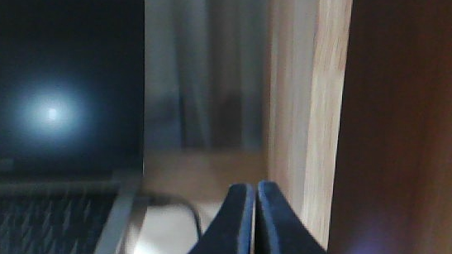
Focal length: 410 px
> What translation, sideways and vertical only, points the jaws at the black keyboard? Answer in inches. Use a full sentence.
Getting the TCP in line with the black keyboard takes 7.7 inches left and 6.2 inches down.
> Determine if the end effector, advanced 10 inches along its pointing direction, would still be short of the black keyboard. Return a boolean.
False
